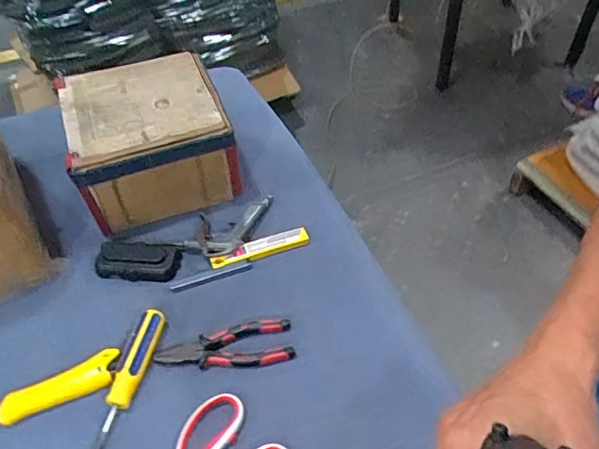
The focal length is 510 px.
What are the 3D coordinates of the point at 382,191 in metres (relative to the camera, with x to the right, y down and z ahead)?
(0.290, -0.117, 1.778)

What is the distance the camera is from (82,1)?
62.11 inches

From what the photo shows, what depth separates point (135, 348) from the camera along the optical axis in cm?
57.2

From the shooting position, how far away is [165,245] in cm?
69.0

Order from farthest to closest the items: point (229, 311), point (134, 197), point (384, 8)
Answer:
point (384, 8) > point (134, 197) > point (229, 311)

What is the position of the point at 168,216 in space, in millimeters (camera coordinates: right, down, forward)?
(-192, -11, 743)

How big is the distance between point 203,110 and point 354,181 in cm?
112.9

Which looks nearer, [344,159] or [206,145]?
[206,145]

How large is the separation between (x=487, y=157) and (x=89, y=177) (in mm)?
1609

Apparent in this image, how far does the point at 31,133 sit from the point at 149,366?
51.1 cm

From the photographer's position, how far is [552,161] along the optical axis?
1.678m

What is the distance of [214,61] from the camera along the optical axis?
74.33 inches

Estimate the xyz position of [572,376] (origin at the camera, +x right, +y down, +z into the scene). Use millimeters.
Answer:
(154, 86, 286)

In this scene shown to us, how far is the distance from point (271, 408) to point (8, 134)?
2.112ft

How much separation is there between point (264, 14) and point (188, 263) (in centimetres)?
152.9

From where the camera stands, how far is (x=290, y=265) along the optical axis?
0.676m

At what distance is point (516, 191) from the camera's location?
5.796 feet

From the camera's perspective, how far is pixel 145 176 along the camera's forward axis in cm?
66.6

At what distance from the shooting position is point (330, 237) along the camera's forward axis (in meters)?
0.722

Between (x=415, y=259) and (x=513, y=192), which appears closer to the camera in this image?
(x=415, y=259)

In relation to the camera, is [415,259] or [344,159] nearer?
[415,259]

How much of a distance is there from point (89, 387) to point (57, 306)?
0.444 ft

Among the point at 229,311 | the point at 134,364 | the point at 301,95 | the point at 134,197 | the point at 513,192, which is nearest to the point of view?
the point at 134,364
